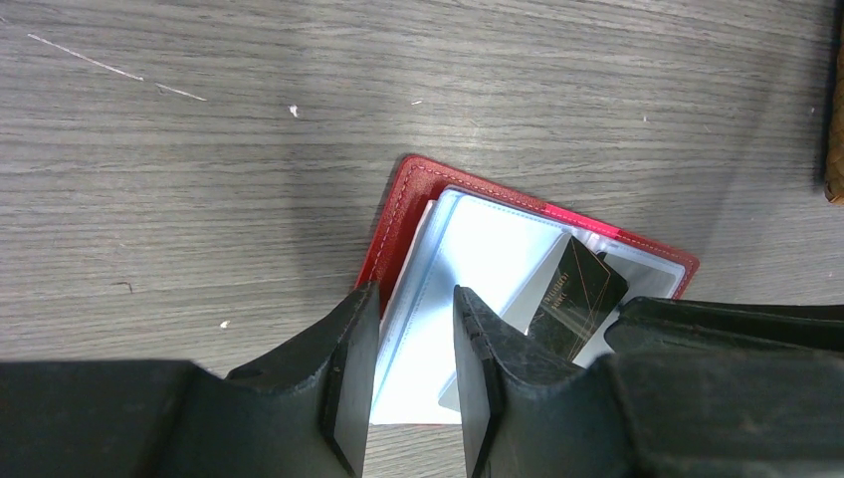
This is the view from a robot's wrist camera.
left or right from the gripper to the dark VIP-printed card: Right.
gripper tip distance to the red card holder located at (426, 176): 0.040 metres.
